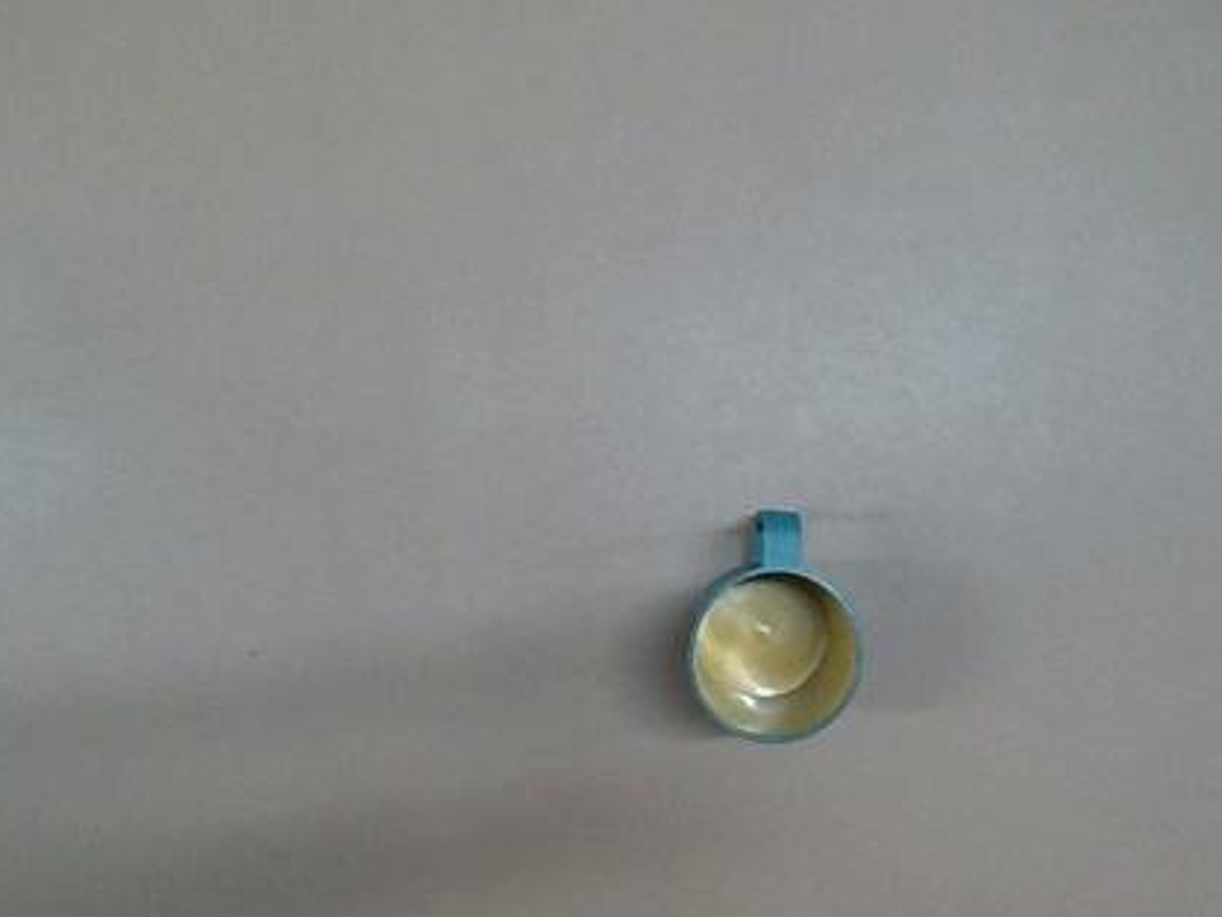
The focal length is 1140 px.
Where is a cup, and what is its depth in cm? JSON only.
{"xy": [776, 648], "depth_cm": 61.1}
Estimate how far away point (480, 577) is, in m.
0.613
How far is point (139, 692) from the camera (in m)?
0.616
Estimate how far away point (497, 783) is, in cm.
62.5
